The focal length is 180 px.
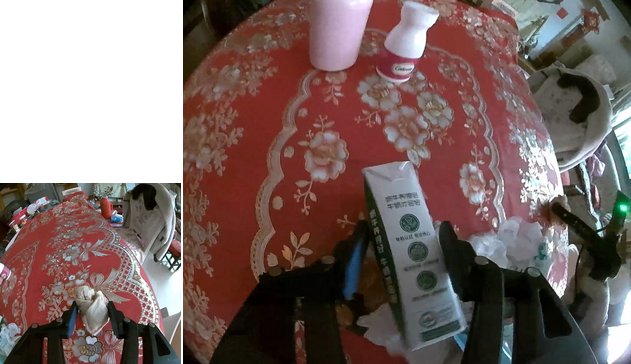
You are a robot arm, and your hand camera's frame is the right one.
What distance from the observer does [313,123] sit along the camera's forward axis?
165mm

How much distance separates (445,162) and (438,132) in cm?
4.0

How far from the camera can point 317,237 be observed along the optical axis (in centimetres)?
13.8

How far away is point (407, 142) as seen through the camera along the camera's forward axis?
19.7cm

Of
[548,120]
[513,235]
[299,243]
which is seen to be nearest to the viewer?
[299,243]

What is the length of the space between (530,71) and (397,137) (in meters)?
3.038

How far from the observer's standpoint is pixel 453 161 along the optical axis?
212 millimetres

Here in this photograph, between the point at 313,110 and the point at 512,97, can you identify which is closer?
the point at 313,110

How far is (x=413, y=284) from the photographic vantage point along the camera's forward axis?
0.091 metres

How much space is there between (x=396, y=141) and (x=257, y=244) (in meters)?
0.173

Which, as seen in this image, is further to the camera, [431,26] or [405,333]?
[431,26]

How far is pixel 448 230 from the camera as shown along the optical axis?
105mm

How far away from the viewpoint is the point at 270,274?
5.9 cm

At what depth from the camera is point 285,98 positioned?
0.160 meters

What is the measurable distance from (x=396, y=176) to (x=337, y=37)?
0.565 feet

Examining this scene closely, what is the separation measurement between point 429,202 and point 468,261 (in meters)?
0.108

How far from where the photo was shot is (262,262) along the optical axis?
111 mm

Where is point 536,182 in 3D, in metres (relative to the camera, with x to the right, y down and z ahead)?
(0.235, 0.002, 0.274)

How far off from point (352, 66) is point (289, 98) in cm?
9.8

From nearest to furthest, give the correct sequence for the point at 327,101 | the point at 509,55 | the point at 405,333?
the point at 405,333 < the point at 327,101 < the point at 509,55

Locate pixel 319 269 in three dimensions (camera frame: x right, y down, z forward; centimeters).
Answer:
(-4.0, 4.0, 7.0)

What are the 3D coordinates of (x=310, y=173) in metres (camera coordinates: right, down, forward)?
(-0.088, -0.008, 0.151)

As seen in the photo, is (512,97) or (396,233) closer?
(396,233)
